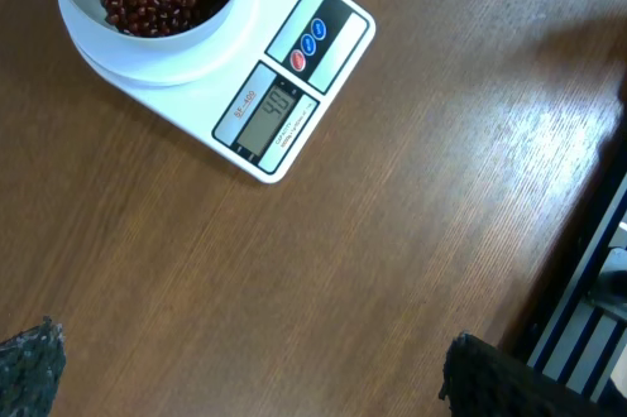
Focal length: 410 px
tool-frame planar fingertip move to the scale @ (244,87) - Left by 0.01 m, up by 0.02 m.
the bowl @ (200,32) left-right offset from the jaws - Left by 0.04 m.
the display depth along approach from the fingertips - 0.24 m.
the bowl camera range - 0.25 m.
forward distance from the fingertips along the gripper's pointing direction to the scale - 0.24 m.
the display horizontal side vs hand - Right.
